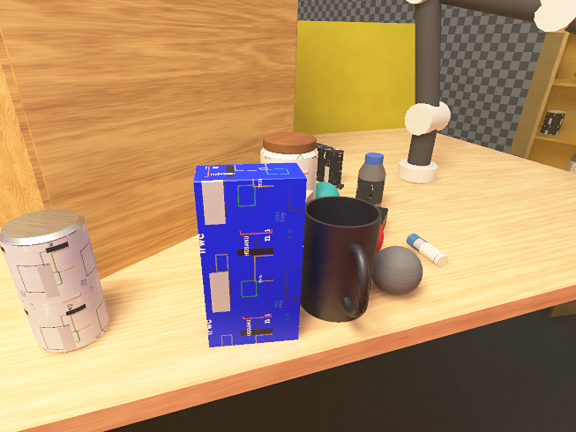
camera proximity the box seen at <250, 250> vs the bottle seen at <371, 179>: box
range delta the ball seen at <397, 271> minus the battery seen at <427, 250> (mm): -100
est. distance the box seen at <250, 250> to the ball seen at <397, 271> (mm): 177
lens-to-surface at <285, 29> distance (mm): 580
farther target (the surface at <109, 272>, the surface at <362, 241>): surface at <109, 272>
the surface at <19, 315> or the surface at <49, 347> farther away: surface at <19, 315>
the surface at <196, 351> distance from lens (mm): 335
